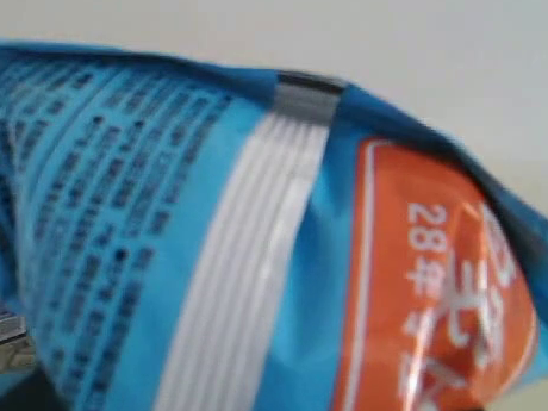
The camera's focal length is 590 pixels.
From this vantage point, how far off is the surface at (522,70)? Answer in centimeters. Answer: Looks like 33.1 centimeters.
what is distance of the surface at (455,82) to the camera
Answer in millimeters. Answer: That's 339 millimeters.
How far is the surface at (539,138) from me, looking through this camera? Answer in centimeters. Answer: The surface at (539,138) sits about 36.1 centimeters away.
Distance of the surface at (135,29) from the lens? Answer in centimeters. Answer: Depth: 33.4 centimeters.
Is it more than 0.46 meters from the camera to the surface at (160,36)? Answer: No
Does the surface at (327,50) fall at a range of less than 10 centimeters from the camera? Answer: No
